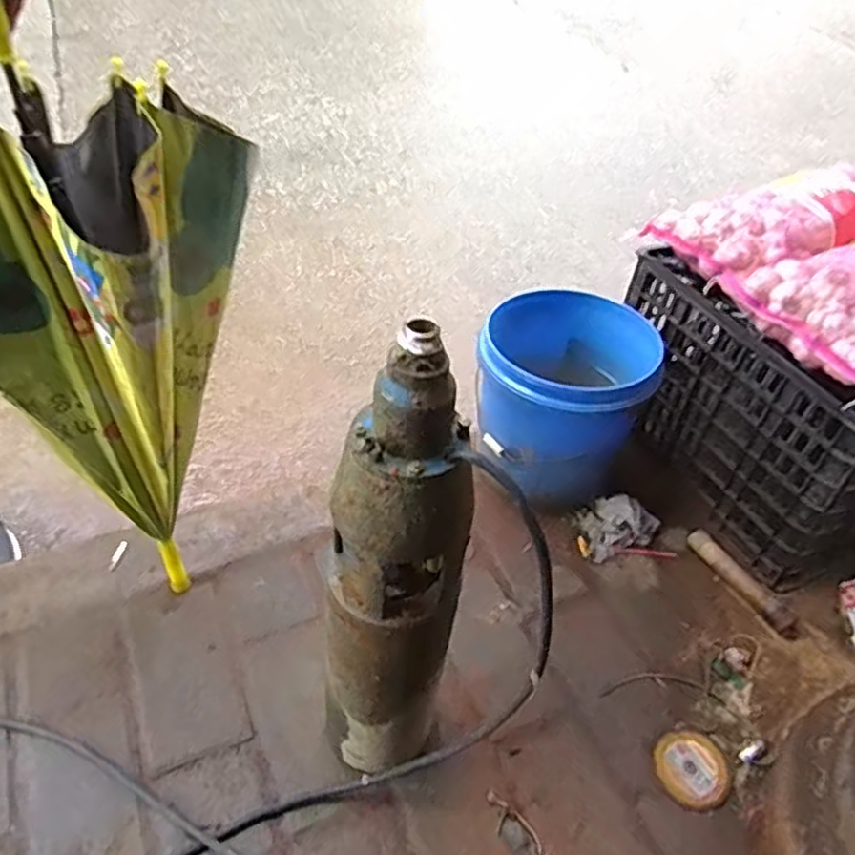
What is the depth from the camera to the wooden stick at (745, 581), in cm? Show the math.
Opposite edges: (690, 532), (797, 634)
Actual size across the view ≈ 21.6 cm
Apparent size = √((797 − 690)² + (634 − 532)²) = 148 px
Focal length ≈ 690 px
Depth = focal length × actual size ÷ apparent size = 690 × 21.6 ÷ 148 = 100.7 cm
